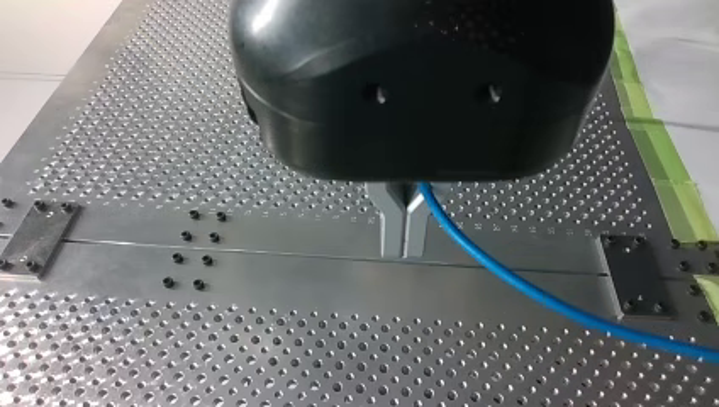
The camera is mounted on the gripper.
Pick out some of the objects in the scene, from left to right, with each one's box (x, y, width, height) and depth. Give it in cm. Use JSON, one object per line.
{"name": "black metal bracket", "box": [0, 200, 80, 78], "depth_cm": 53.3}
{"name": "black metal bracket", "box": [597, 236, 78, 83], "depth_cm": 54.0}
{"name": "green tape", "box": [610, 19, 107, 224], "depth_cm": 59.1}

